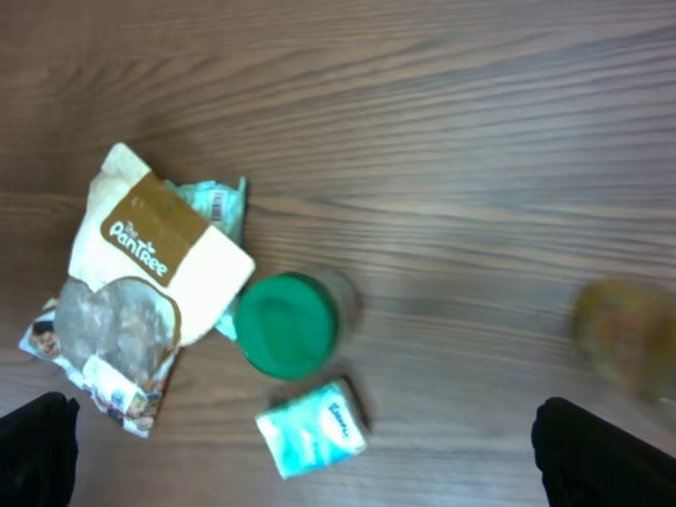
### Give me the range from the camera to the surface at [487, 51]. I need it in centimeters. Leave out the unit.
32.8

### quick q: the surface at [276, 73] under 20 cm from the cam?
no

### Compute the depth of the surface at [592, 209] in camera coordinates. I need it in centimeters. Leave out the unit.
31.5

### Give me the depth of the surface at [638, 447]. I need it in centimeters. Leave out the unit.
7.3

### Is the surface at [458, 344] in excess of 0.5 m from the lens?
no

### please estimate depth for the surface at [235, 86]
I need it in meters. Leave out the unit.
0.378

